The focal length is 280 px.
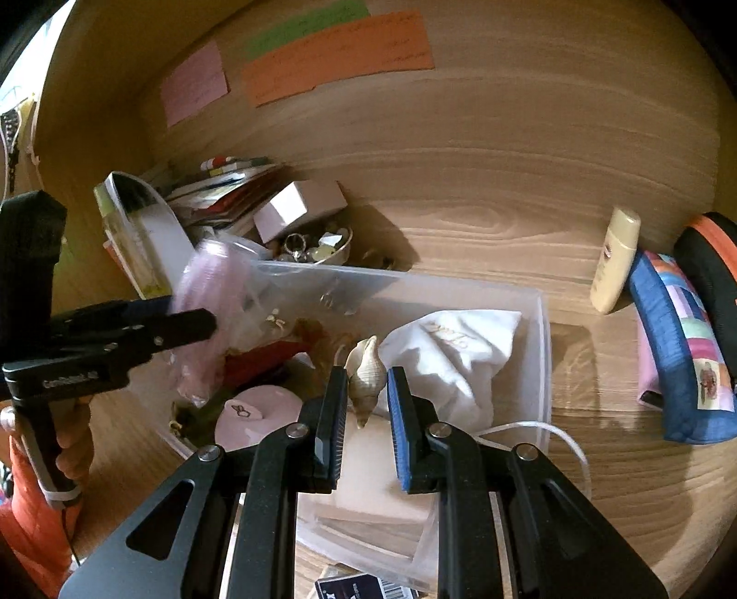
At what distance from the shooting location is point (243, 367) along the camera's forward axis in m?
0.175

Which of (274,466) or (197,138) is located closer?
(274,466)

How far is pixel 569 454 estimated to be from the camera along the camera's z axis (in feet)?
0.430

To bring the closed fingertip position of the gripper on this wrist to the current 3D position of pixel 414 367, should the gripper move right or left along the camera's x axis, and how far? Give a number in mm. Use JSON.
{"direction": "right", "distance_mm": 23}

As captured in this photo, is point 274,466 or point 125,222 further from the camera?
point 125,222

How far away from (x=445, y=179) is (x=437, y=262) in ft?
0.315

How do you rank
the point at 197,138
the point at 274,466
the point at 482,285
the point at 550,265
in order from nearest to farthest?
the point at 274,466
the point at 482,285
the point at 550,265
the point at 197,138

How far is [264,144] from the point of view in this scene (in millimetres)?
285

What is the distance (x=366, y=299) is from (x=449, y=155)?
156 mm

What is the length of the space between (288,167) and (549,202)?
284 mm

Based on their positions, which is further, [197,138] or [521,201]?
[197,138]

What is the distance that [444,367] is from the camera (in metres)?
0.128

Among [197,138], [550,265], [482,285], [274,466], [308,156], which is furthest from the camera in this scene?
[197,138]

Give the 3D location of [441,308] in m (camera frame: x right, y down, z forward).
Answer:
(0.051, 0.002, 0.185)

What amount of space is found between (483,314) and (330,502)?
12.9 cm

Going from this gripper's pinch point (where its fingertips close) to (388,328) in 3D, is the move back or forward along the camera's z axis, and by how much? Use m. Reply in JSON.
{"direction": "forward", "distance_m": 0.094}

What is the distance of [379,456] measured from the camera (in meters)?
0.109

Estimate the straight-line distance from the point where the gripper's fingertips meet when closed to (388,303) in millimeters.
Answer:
86

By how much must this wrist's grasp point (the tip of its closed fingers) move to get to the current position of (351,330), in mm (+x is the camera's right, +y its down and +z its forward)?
(-12, -16, 110)

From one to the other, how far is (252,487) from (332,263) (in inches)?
9.05

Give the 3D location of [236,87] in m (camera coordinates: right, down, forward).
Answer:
(-0.152, -0.260, 0.238)

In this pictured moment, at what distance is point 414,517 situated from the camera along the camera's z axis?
93mm

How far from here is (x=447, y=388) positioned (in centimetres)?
12.3

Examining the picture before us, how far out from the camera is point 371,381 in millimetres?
120

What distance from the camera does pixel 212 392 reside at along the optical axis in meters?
0.163

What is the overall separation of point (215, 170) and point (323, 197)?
0.145 meters

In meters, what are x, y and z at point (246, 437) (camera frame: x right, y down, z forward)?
(-0.061, 0.069, 0.128)
